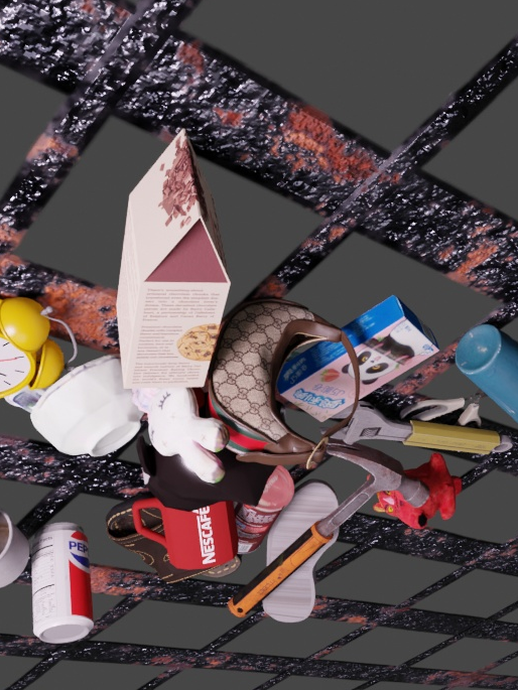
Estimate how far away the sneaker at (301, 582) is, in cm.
124.8
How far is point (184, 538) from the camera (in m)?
1.04
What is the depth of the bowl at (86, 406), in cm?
89.1
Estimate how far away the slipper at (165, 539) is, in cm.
119.4
